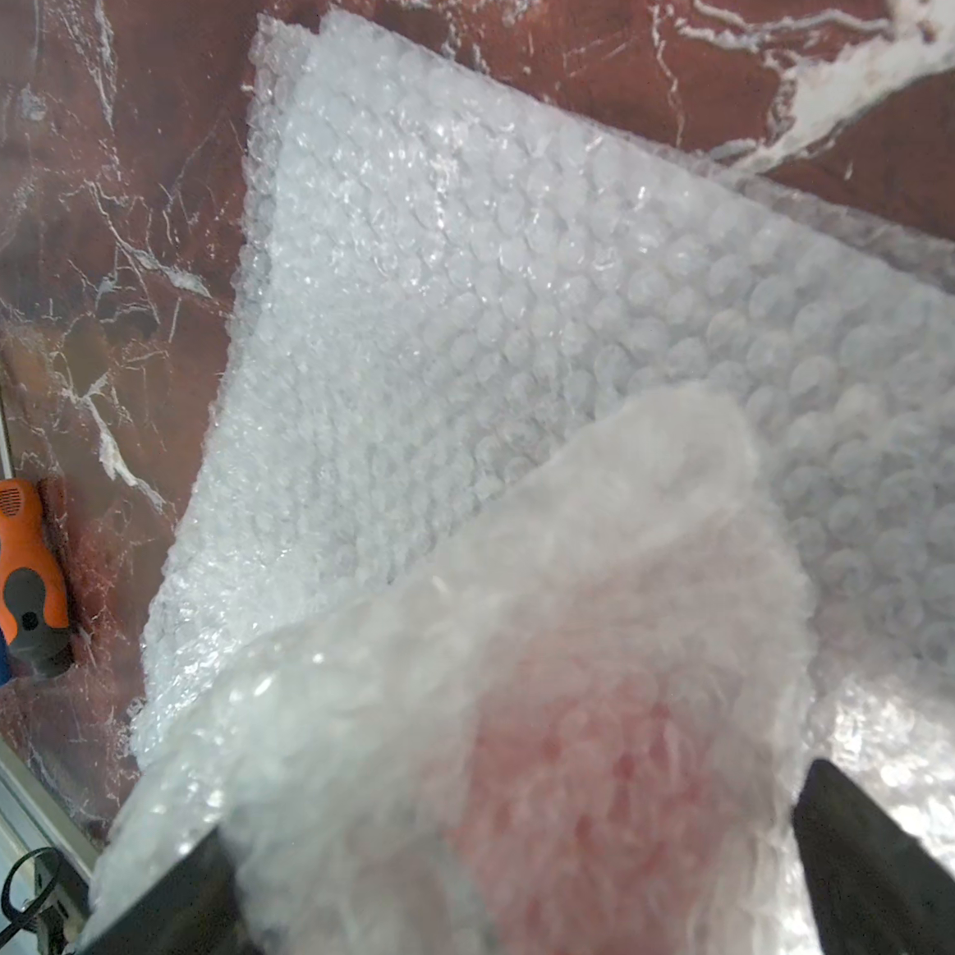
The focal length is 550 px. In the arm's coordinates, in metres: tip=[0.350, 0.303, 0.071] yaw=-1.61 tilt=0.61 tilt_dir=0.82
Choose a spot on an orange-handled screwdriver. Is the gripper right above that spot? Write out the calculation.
Orange-handled screwdriver: at (28, 577)
Where the gripper would land: (660, 662)
Error right in the picture: about -0.371 m
Error up in the picture: about -0.026 m, after correcting for the viewing angle (in raw pixels, the point is above the landing spot)
Picture right, in the arm's axes = (cos(yaw), sin(yaw)) = (cos(-1.61), sin(-1.61)) = (-0.039, -0.999)
Picture up, in the arm's axes = (-sin(yaw), cos(yaw)) = (0.999, -0.039)
Move = error right * picture right + error up * picture up = -0.371 * (-0.039, -0.999) + (-0.026) * (0.999, -0.039) = (-0.012, 0.372) m
New position = tip + move = (0.350, 0.303) + (-0.012, 0.372) = (0.338, 0.675) m
Length of the move = sqrt((-0.012)^2 + 0.372^2) = 0.372 m
Lined up (within 0.02 m)? 0.372 >= 0.02, so no
